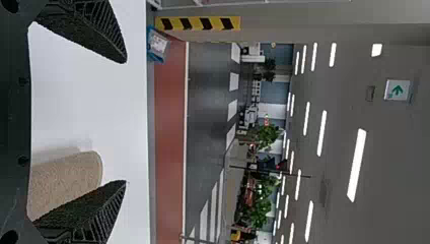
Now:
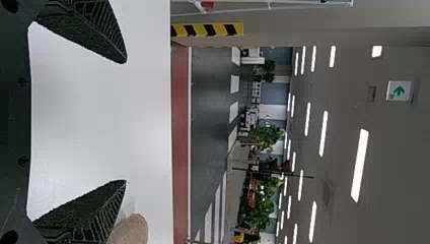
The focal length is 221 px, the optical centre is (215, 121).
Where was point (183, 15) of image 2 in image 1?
[179, 8]
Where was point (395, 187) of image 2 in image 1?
[391, 188]
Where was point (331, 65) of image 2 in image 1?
[331, 64]
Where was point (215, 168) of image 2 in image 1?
[212, 165]
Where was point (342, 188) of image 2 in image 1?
[338, 188]
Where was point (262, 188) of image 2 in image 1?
[260, 187]
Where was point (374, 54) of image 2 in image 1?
[374, 53]
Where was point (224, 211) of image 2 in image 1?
[221, 209]
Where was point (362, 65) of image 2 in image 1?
[362, 65]
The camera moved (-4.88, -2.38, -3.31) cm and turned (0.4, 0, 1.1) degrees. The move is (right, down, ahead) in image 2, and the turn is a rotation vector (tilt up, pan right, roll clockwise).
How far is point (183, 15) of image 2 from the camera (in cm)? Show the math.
Same point in image 1: (179, 8)
Lens distortion: small
Without the rotation = (179, 8) rotated by (-0.4, 0, -1.1) degrees = (177, 11)
Disparity in x = 177 − 183 = -6 px, too small to triangulate
Estimated depth ≈ 196.0 cm
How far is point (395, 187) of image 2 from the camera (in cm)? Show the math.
Same point in image 1: (391, 188)
Lens distortion: small
Without the rotation = (391, 188) rotated by (-0.4, 0, -1.1) degrees = (393, 186)
Disparity in x = 393 − 395 = -2 px, too small to triangulate
Estimated depth ≈ 272.3 cm
